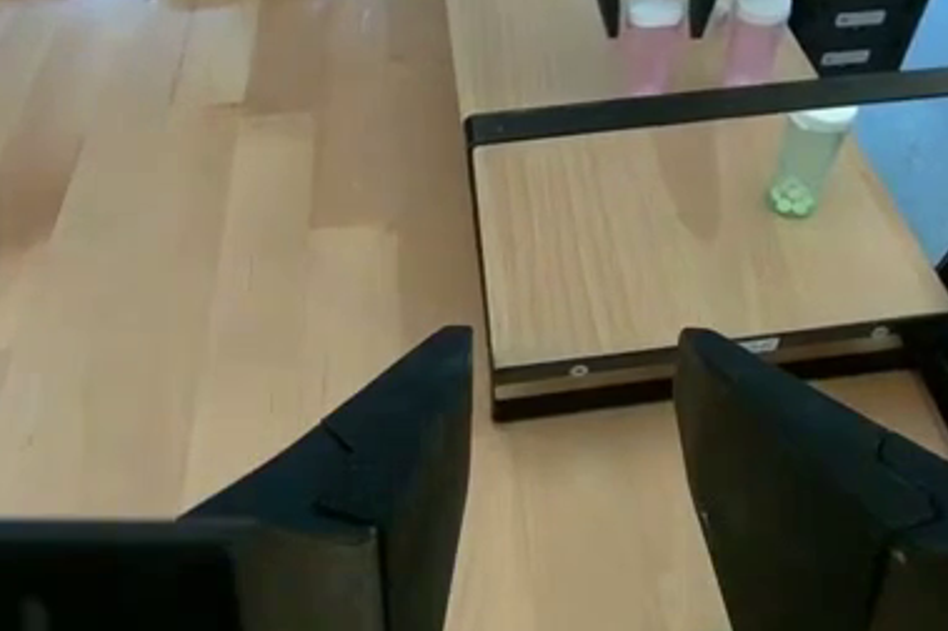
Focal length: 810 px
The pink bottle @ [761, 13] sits 32.1 cm from the gripper's fingertips.
